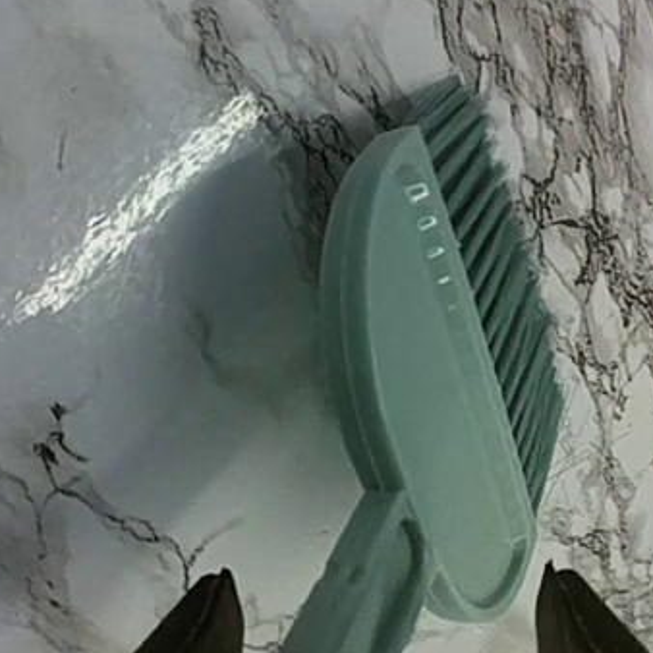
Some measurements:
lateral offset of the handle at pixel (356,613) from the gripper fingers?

Left by 0.005 metres.

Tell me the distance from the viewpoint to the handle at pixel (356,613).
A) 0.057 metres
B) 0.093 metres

B)

